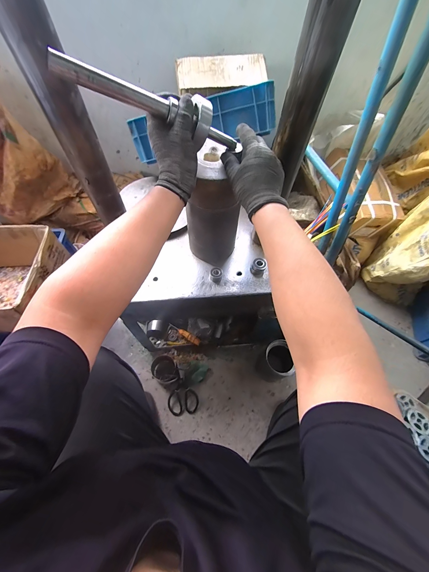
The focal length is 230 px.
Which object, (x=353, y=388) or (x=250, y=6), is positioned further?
(x=250, y=6)

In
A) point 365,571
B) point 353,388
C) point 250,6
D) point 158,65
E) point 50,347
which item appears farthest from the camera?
point 158,65

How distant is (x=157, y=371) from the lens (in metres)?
0.916

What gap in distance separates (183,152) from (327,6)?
25.3 centimetres

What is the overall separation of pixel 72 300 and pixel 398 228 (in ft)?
3.892

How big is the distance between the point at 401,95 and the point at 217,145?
32.4 centimetres

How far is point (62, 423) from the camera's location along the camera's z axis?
228 millimetres

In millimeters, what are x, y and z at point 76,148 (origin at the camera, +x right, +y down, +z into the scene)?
(-243, -241, 399)

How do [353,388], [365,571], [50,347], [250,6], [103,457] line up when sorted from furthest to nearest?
1. [250,6]
2. [103,457]
3. [50,347]
4. [353,388]
5. [365,571]

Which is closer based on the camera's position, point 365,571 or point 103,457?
point 365,571

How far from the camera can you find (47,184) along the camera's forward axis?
0.951m

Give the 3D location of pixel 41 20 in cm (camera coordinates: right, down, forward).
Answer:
(-21.7, -33.4, 28.5)

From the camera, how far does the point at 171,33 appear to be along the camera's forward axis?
2.403ft

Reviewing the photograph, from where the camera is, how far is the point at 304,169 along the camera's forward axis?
2.970ft

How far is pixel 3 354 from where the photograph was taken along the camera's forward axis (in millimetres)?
224

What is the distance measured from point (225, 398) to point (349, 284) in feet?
2.008

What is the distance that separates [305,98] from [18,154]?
3.172 ft

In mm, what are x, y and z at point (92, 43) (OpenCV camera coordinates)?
(-379, -753, 704)

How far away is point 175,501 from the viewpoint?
286 mm

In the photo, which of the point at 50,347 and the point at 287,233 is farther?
the point at 287,233

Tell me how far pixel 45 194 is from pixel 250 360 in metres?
1.118

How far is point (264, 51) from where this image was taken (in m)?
0.778

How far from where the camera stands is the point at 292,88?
370 mm
